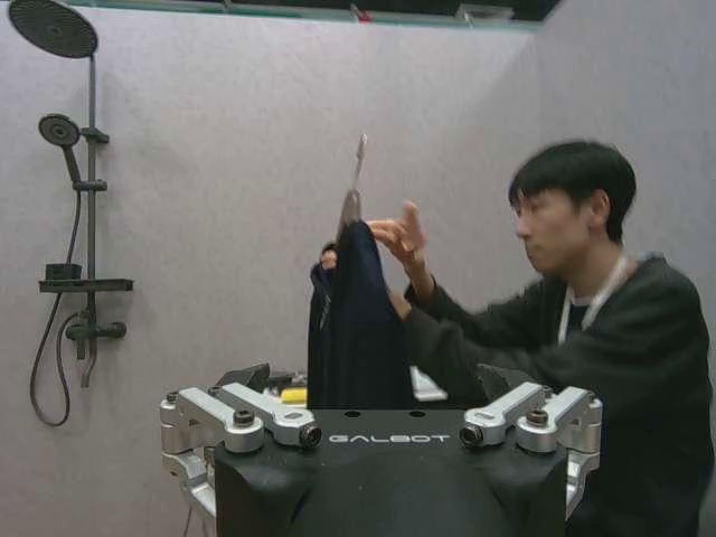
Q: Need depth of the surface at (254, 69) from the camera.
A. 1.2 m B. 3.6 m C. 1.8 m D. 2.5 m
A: C
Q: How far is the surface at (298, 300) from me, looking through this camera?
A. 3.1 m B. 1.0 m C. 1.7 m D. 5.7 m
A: C
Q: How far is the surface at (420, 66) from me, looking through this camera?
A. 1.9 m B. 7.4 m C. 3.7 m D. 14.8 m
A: A
